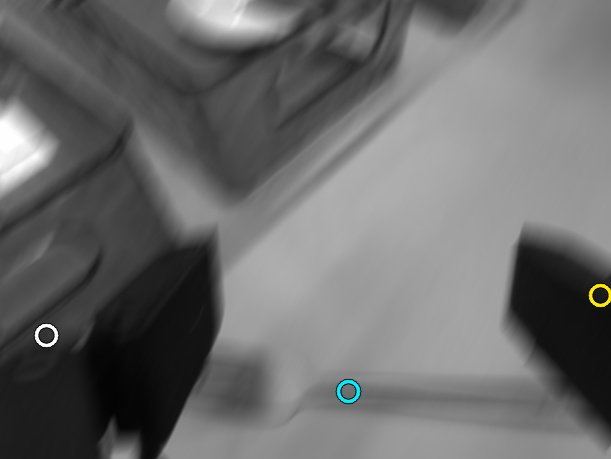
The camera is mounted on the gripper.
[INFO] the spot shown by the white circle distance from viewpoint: 16.8 cm
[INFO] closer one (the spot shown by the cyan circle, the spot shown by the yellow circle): the spot shown by the yellow circle
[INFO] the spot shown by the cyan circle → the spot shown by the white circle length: 12.1 cm
